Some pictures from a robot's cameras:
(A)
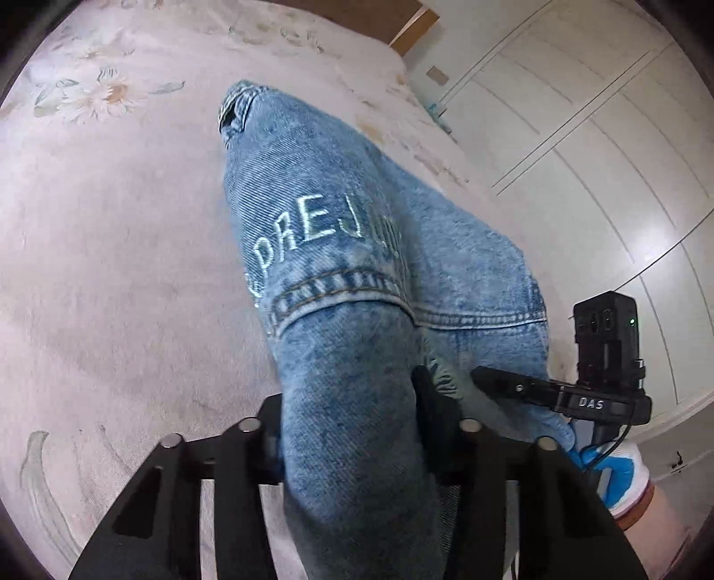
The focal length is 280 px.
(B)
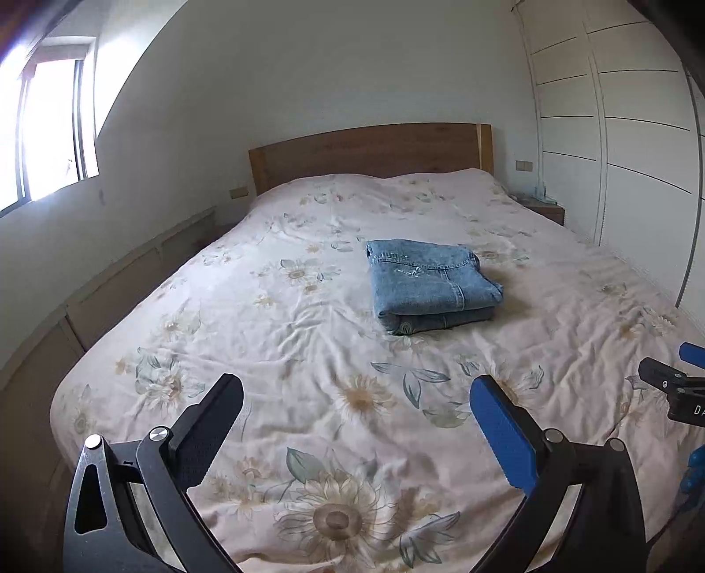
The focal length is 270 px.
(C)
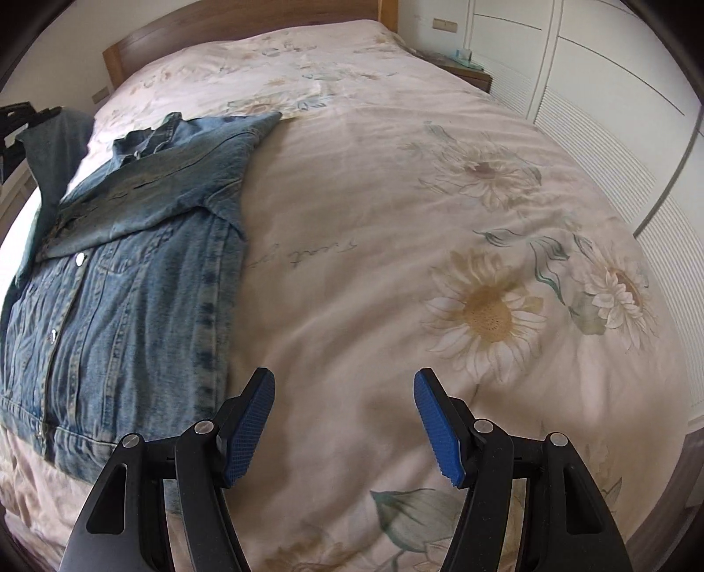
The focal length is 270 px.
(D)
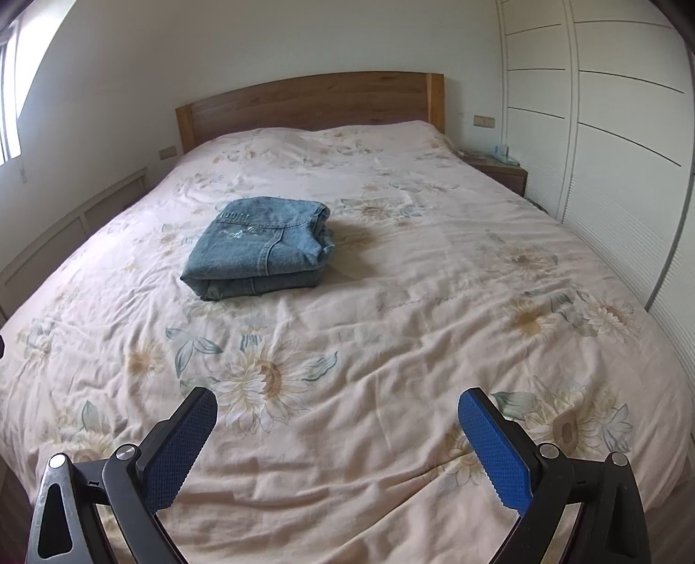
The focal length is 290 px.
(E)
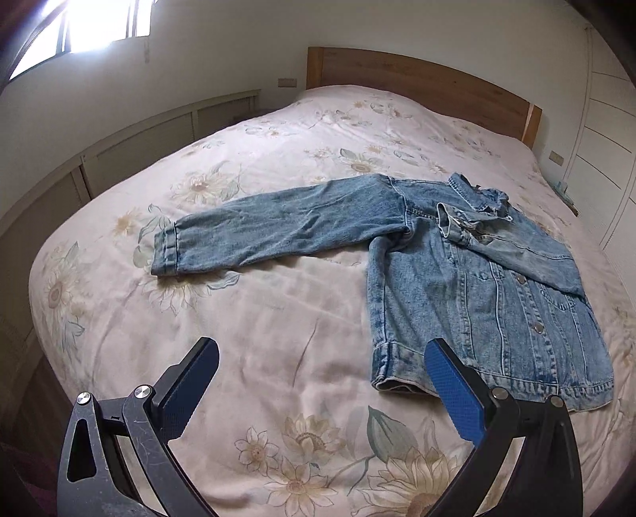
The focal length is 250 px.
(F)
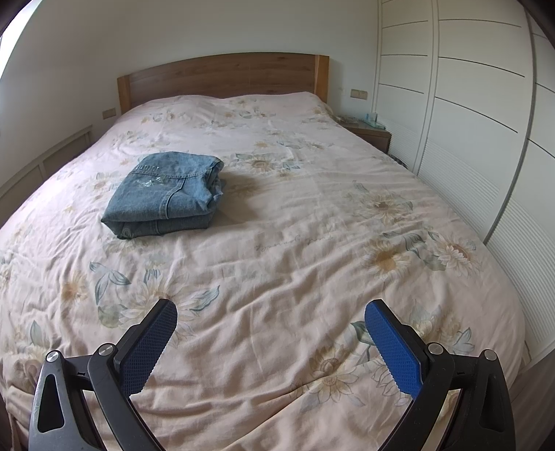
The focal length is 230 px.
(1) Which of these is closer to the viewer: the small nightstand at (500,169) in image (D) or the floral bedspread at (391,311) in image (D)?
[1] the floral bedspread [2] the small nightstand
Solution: [1]
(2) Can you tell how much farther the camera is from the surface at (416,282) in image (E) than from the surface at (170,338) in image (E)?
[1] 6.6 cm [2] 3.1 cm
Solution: [1]
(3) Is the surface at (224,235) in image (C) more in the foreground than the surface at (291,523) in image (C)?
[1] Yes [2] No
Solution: [2]
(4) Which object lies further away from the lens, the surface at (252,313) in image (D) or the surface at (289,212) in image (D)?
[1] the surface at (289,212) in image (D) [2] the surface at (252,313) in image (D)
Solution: [1]
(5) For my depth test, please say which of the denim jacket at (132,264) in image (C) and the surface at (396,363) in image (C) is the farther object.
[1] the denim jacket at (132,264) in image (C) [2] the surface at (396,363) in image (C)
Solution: [1]
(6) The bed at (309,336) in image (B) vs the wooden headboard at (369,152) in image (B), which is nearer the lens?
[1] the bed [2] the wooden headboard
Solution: [1]
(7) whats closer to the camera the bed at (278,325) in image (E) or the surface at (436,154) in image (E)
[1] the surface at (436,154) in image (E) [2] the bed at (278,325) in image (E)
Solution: [2]
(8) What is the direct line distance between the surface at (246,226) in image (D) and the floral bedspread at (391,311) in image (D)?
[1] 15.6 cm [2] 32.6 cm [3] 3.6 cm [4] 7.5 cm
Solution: [2]
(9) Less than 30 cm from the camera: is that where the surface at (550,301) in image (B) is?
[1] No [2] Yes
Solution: [1]
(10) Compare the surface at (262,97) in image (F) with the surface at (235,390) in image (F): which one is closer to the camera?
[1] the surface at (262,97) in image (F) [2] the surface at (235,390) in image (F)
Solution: [2]
